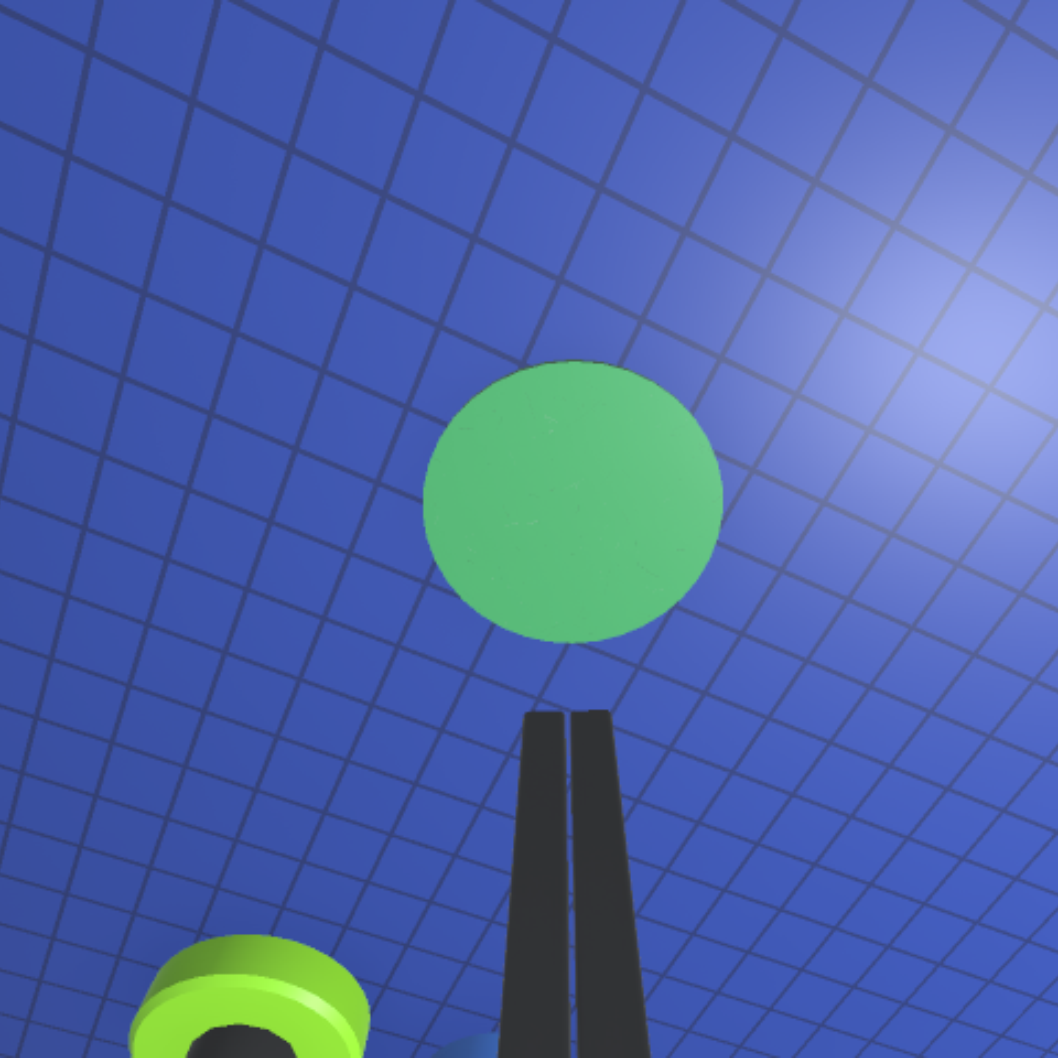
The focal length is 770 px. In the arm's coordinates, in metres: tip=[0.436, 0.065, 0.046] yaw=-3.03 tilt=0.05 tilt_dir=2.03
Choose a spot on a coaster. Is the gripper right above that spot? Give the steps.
Coaster: pixel (571, 501)
Spot straight below the gripper: (558, 523)
Offset right in the image ~ 0.004 m
Offset up in the image ~ 0.008 m
Image right, in the arm's axes = (cos(yaw), sin(yaw)) = (cos(-3.03), sin(-3.03)) = (-0.994, -0.111)
Image up, in the arm's axes = (-sin(yaw), cos(yaw)) = (0.111, -0.994)
Move = offset right * image right + offset up * image up = 0.004 * (-0.994, -0.111) + 0.008 * (0.111, -0.994) = (-0.003, -0.008) m
Target = tip + move = (0.436, 0.065) + (-0.003, -0.008) = (0.433, 0.057) m
Distance to move = sqrt((-0.003)**2 + (-0.008)**2) = 0.009 m
Lined up (within 0.02 m)? 0.009 < 0.02, so yes
